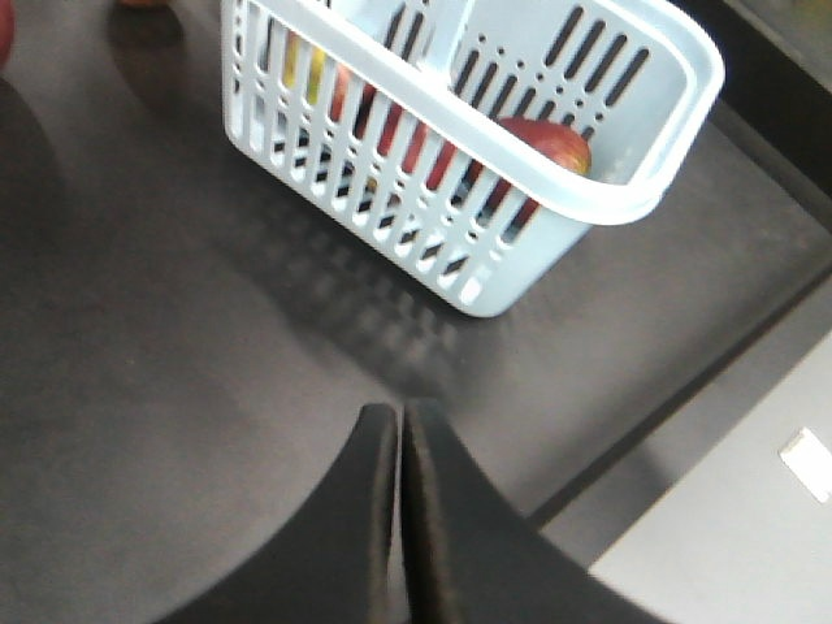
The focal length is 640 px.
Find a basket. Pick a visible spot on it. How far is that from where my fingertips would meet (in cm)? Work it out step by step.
Where the fingertips would meet: at (405, 442), depth: about 12.0 cm
Basket: at (319, 74), depth: about 34.6 cm
Forward = object depth - fingertip depth = 34.6 - 12.0 = 22.6 cm
Right of the fingertips: about -4.6 cm
Down from the fingertips: about -14.2 cm
Total distance = sqrt(forward^2 + right^2 + down^2) = sqrt(22.6^2 + (-4.6)^2 + (-14.2)^2) = 27.1 cm
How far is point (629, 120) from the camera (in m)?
0.423
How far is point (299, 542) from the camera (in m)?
0.072
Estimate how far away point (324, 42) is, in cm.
29.7
